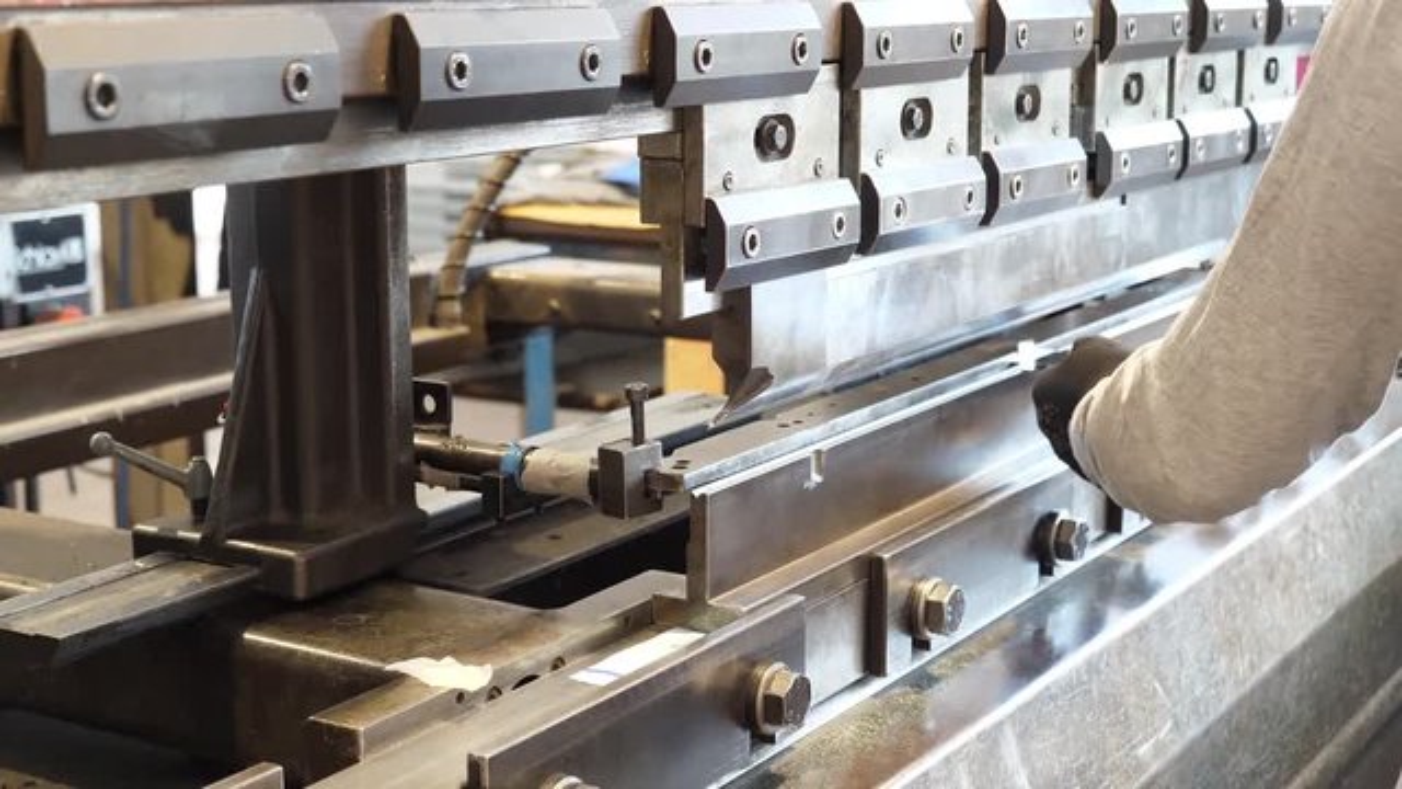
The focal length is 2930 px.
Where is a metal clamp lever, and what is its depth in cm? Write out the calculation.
Position in the image: (163, 470)
Endpoints: (90, 439), (209, 492)
Apparent span = sqrt((209 - 90)^2 + (492 - 439)^2) = 130 px
Real span ≈ 9.7 cm
Distance = focal length * real span / apparent span = 2930 * 9.7 / 130 = 218.6 cm
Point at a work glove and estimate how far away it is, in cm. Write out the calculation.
Position in the image: (1072, 391)
Endpoints: (1048, 439), (1098, 338)
Apparent span = sqrt((1098 - 1048)^2 + (439 - 338)^2) = 113 px
Real span ≈ 9.2 cm
Distance = focal length * real span / apparent span = 2930 * 9.2 / 113 = 238.5 cm
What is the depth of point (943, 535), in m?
2.336
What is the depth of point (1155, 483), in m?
2.223
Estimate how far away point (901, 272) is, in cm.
238.2
